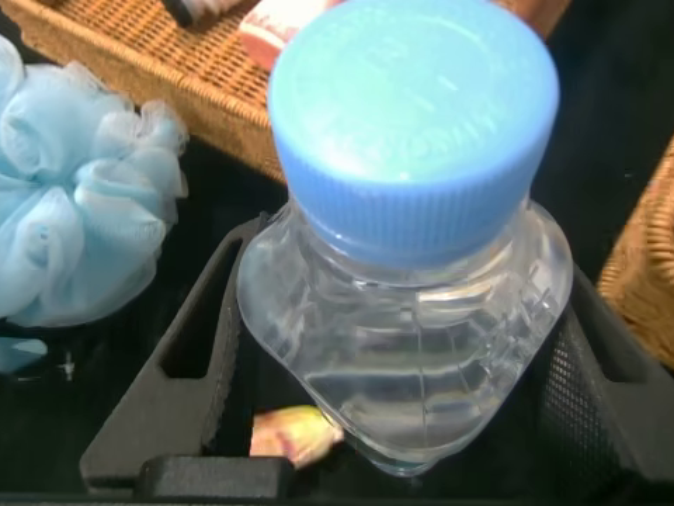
viewer distance to the point at x=590, y=79	27 centimetres
viewer distance to the point at x=305, y=277	9 centimetres
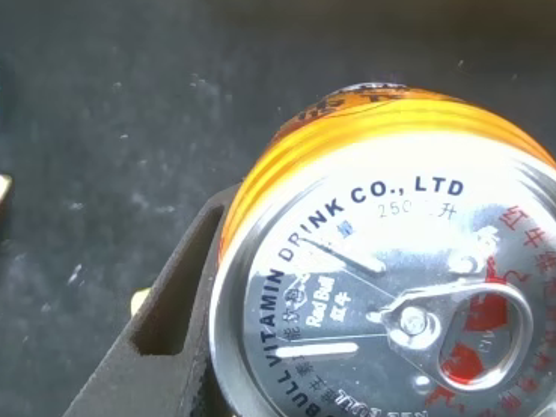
viewer distance to the point at x=449, y=378	8 centimetres
viewer distance to the point at x=317, y=297	8 centimetres
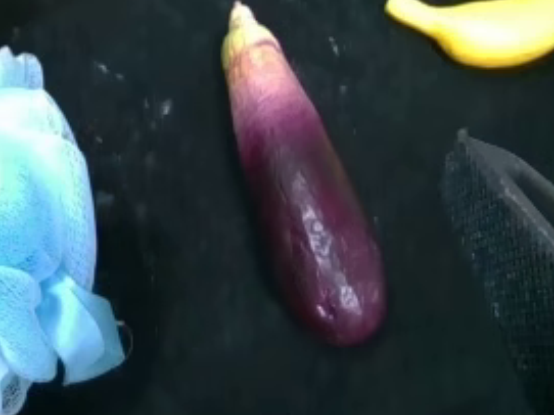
viewer distance to the point at x=448, y=279	32 centimetres
viewer distance to the point at x=411, y=52	37 centimetres
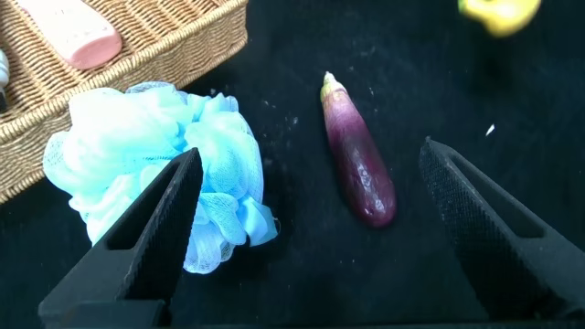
viewer distance to the point at x=222, y=62	32 centimetres
viewer distance to the point at x=126, y=73	24 centimetres
